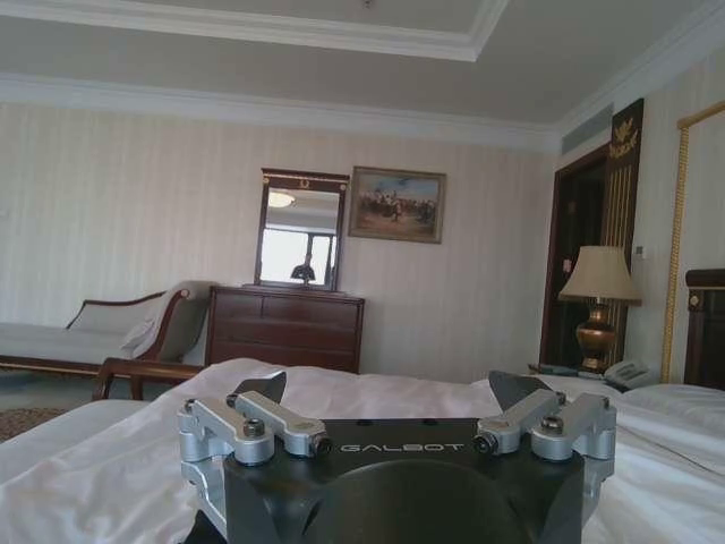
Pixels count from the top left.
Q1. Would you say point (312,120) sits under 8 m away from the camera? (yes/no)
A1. Yes

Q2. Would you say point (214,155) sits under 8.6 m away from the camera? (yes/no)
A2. Yes

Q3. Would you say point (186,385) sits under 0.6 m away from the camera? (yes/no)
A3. No

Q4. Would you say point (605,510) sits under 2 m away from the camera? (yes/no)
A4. Yes

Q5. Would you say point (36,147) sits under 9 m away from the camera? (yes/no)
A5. Yes

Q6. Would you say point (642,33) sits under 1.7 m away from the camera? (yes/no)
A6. No

